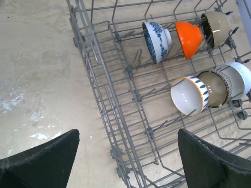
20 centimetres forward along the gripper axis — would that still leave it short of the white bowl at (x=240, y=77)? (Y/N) Y
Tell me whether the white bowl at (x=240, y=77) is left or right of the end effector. right
